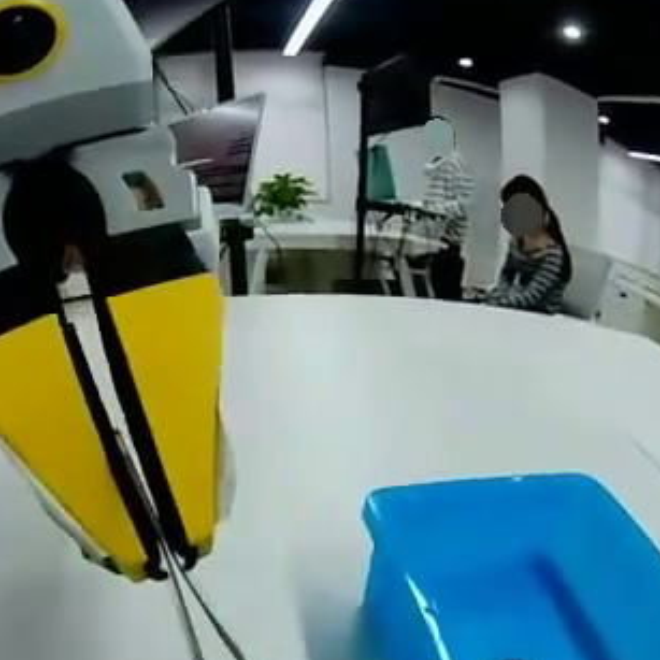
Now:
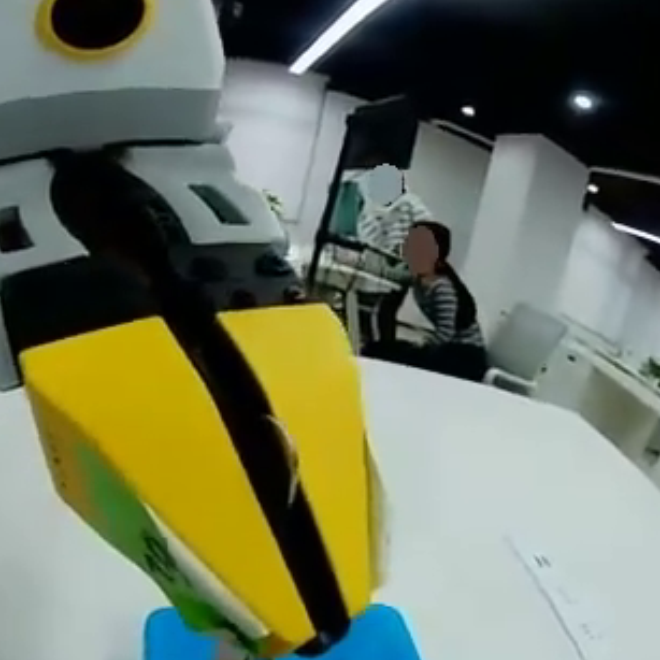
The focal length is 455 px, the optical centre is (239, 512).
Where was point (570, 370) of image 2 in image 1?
[625, 308]
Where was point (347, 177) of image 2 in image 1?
[372, 143]
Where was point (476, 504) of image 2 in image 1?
[595, 413]
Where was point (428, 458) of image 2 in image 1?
[539, 378]
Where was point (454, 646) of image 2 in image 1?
hidden
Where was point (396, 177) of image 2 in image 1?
[422, 133]
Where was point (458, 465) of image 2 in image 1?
[567, 382]
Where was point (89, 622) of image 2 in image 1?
[264, 549]
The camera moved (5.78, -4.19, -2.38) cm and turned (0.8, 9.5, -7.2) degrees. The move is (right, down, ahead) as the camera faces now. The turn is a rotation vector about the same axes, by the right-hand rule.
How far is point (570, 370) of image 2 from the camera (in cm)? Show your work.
In image 1: (625, 308)
Lens distortion: too large to triangulate
Depth by eye ≈ 229.9 cm
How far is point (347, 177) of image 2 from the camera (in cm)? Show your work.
In image 1: (372, 143)
Lens distortion: too large to triangulate
Depth by eye ≈ 142.5 cm
